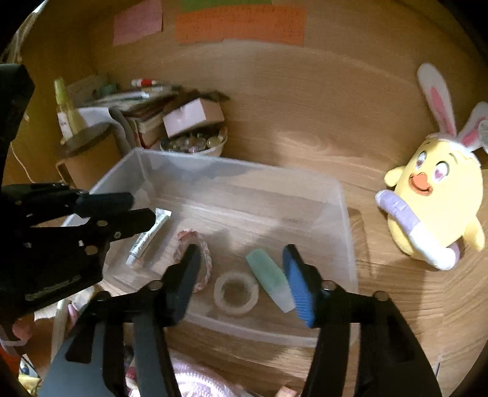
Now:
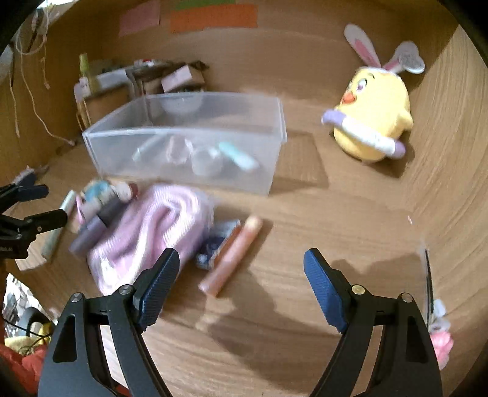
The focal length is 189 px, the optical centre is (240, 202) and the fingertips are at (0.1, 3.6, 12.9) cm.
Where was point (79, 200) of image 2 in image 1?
[71, 308]
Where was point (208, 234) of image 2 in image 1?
out of view
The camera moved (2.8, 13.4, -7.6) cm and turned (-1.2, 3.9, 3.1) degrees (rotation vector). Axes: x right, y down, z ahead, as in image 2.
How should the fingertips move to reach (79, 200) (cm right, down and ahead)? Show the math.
In image 1: (71, 308)
Lens distortion: too large to triangulate
Depth ≈ 18.6 cm
Right of the camera ≈ -22.0 cm
Down from the camera ≈ -0.4 cm
Offset = (right, down, depth) − fingertips = (-22.0, -0.4, 18.6) − (0.1, 3.6, 12.9) = (-22.1, -4.0, 5.7) cm
Is that point where the fingertips would close? no
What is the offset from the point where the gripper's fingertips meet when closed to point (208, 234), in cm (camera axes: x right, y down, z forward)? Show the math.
In image 1: out of view, so can't triangulate
Depth ≈ 15.4 cm
Right of the camera = (x − centre x) × depth / focal length = (208 − 240) × 15.4 / 189 = -2.6 cm
Down from the camera = (y − centre y) × depth / focal length = (234 − 202) × 15.4 / 189 = 2.6 cm
Offset = (right, down, depth) − fingertips = (-2.6, 2.6, 15.4) − (0.1, 3.6, 12.9) = (-2.7, -1.0, 2.5) cm
Is that point where the fingertips would close? no
